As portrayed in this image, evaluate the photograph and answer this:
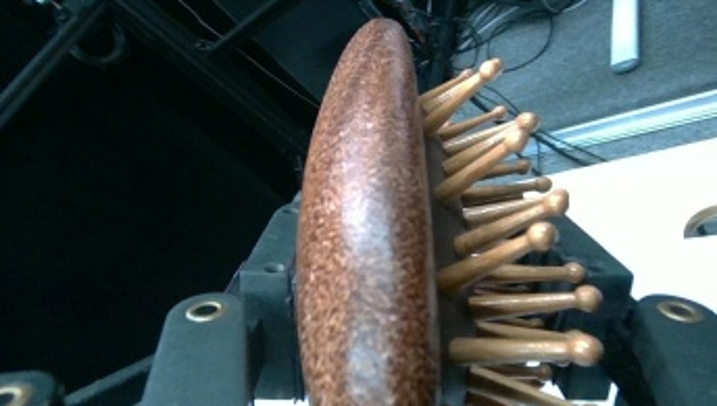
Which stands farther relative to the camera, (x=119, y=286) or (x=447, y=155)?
(x=119, y=286)

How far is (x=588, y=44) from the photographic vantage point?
136.9 cm

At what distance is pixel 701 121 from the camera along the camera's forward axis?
39.41 inches

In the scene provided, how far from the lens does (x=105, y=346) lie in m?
1.201

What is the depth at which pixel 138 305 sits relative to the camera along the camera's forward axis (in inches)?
50.51

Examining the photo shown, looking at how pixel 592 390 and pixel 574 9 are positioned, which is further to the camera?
pixel 574 9

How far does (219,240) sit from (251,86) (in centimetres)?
52.0

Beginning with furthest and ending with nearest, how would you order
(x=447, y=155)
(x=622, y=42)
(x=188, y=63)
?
(x=188, y=63)
(x=622, y=42)
(x=447, y=155)

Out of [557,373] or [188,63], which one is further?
[188,63]

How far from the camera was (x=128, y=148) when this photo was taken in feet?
4.345

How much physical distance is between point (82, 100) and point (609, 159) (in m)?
1.386

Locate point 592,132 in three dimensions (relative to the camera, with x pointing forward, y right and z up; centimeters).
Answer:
(118.7, 62.7, 19.0)

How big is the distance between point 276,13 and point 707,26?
1.118 meters

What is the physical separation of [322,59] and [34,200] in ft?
3.090

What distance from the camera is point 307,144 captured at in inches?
64.15

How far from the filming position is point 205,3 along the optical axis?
54.62 inches

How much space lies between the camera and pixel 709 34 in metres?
1.096

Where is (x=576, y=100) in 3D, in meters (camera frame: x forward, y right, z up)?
(1.287, 0.631, 0.296)

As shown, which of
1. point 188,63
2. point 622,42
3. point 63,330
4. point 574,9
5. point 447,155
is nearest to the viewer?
point 447,155

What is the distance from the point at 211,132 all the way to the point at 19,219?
0.627 m

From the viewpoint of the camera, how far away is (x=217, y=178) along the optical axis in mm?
1559

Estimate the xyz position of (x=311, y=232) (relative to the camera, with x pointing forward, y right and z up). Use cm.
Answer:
(6.8, -0.7, -0.4)

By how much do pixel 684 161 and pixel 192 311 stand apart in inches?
15.77
